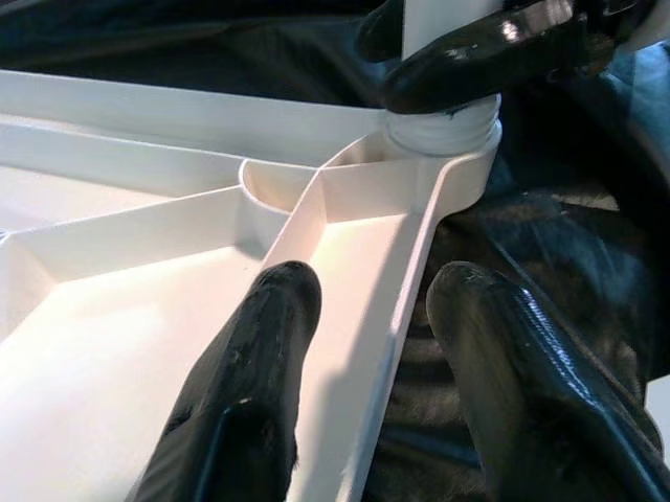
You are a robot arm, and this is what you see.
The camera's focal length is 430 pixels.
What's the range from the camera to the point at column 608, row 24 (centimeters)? 14.9 centimeters
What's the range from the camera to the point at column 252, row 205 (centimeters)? 20.1 centimeters
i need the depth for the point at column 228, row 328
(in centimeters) 7.2 centimeters
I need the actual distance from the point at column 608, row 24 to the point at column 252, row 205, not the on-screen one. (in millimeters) 157 millimeters
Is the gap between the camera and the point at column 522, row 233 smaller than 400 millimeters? Yes
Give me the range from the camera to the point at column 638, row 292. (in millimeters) 171 millimeters
